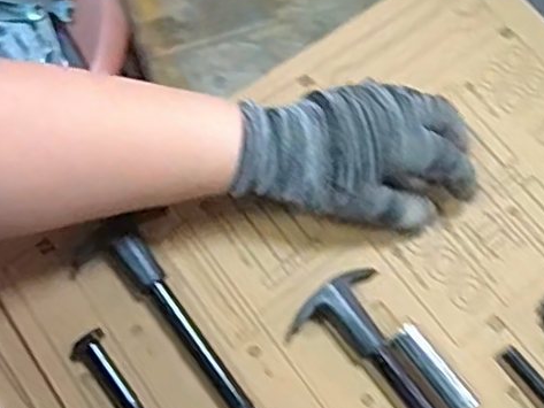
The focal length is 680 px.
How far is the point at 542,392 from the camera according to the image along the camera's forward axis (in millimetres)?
369

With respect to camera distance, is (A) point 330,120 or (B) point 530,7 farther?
(B) point 530,7

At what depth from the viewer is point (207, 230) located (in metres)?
0.38

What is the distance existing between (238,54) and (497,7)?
0.17 metres

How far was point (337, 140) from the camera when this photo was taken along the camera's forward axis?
1.128 ft

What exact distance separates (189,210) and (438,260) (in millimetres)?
145

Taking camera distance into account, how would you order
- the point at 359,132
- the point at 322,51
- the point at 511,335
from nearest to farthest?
the point at 359,132 < the point at 511,335 < the point at 322,51

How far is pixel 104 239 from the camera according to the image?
1.201ft

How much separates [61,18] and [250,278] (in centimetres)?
40.1

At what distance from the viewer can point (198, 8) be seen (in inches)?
18.05

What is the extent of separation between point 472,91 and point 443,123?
0.07 m

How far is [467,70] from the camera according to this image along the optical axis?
1.445 feet

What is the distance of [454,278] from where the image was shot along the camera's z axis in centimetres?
39.2

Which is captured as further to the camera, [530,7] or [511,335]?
[530,7]

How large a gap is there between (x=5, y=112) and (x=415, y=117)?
0.675ft

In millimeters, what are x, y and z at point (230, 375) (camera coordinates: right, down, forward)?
(-22, 90, 360)

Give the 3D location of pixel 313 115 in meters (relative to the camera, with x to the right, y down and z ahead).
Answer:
(0.021, -0.047, 0.358)

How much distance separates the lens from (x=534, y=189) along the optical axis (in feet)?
1.36

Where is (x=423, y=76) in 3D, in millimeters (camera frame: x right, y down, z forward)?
(96, -82, 438)

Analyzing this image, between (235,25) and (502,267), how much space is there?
0.23m

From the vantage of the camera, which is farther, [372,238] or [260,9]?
[260,9]

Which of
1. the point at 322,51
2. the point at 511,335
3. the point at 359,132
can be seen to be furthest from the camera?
the point at 322,51

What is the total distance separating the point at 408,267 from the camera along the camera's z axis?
0.39m
